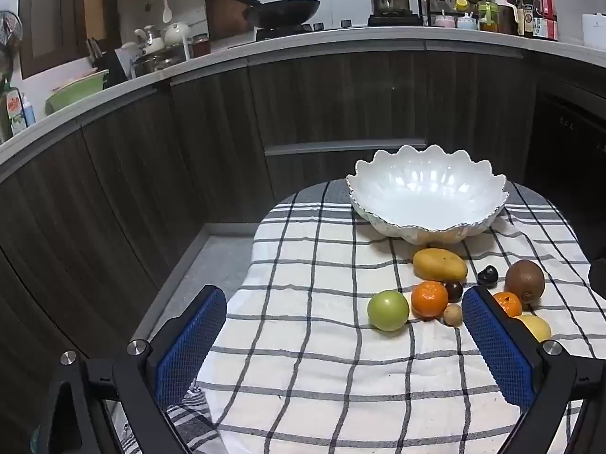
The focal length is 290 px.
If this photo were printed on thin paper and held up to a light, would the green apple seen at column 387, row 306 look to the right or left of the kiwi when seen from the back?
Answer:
Right.
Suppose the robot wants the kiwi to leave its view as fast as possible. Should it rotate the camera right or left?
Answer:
Left.
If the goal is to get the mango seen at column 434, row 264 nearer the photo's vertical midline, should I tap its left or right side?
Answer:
Right.
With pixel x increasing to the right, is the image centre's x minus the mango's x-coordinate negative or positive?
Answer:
Negative.
